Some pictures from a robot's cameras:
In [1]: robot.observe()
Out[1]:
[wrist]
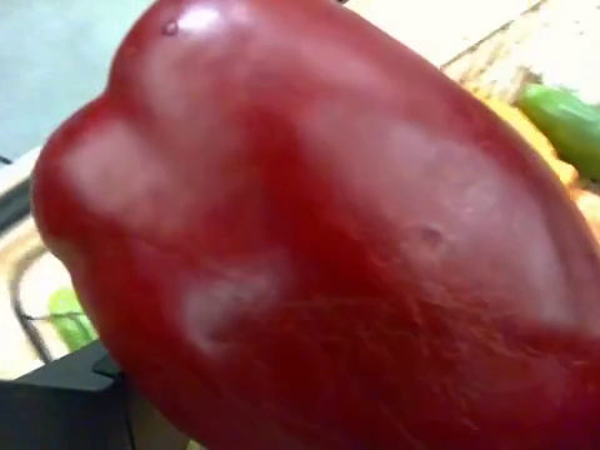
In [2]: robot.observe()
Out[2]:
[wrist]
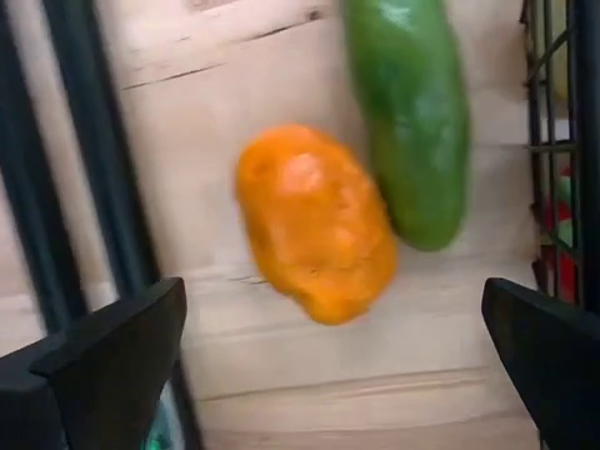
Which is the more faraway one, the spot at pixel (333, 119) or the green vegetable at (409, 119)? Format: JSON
{"estimate": "spot at pixel (333, 119)"}
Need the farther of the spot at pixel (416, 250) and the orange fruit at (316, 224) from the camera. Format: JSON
{"estimate": "spot at pixel (416, 250)"}
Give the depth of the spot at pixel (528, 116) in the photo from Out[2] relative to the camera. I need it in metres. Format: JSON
{"estimate_m": 0.185}
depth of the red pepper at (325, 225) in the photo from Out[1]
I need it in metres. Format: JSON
{"estimate_m": 0.053}
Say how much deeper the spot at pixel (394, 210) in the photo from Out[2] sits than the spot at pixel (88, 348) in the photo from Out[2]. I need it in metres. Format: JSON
{"estimate_m": 0.110}
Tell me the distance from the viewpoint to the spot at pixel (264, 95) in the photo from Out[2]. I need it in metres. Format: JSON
{"estimate_m": 0.207}
